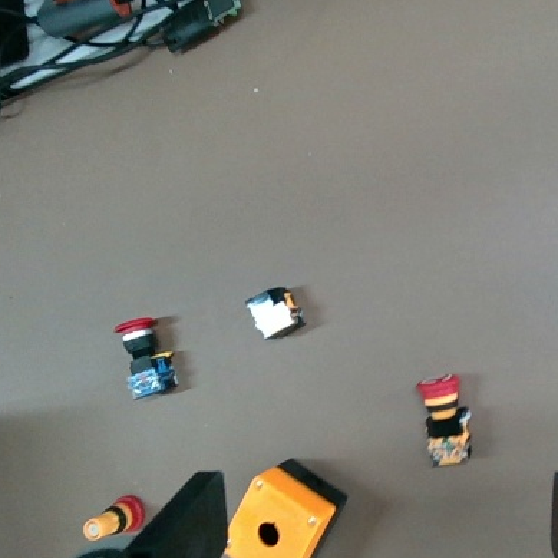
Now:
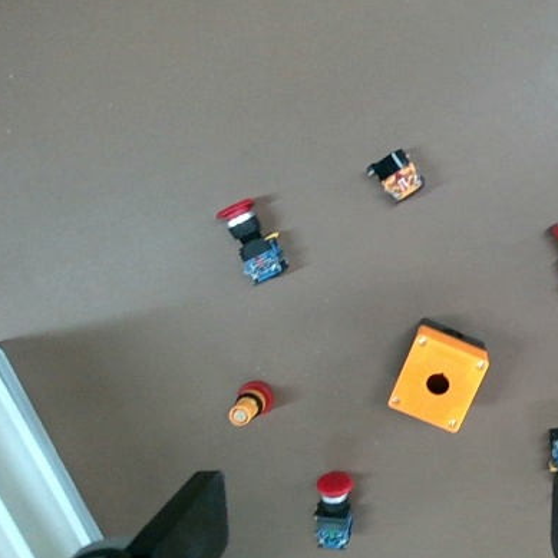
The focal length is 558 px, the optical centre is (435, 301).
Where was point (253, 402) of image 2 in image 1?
[115, 517]
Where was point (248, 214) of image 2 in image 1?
[144, 331]
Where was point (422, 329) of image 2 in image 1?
[269, 471]
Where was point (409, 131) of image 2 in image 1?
[298, 271]
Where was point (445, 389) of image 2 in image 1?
[275, 541]
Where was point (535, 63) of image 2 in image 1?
[420, 218]
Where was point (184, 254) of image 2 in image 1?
[93, 361]
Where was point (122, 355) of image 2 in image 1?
[26, 448]
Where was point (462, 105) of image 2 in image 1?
[349, 251]
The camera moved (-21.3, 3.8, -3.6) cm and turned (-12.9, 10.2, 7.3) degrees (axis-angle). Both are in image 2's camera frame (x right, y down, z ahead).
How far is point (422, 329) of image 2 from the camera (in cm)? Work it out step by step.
Match in image 1: (269, 471)
Lens distortion: small
With the camera's turn undone = (269, 471) rotated by (12.9, -10.2, -7.3) degrees = (181, 373)
Disparity in x = 181 − 422 = -241 px
Pixels from centre = 181 − 435 = -254 px
Depth = (focal length × move right − pixels from centre × move ahead) ÷ disparity = (558 × (-21.3) − (-254) × (-3.6)) ÷ (-241) = (-11885.4 − 914.4) ÷ (-241) = -12799.8 ÷ (-241) = 53.1 cm
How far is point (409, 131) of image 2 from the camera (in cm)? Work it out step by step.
Match in image 1: (298, 271)
Lens distortion: small
With the camera's turn undone = (298, 271) rotated by (12.9, -10.2, -7.3) degrees = (168, 162)
Disparity in x = 168 − 409 = -241 px
Pixels from centre = 168 − 435 = -267 px
Depth = (focal length × move right − pixels from centre × move ahead) ÷ disparity = (558 × (-21.3) − (-267) × (-3.6)) ÷ (-241) = (-11885.4 − 961.2) ÷ (-241) = -12846.6 ÷ (-241) = 53.3 cm
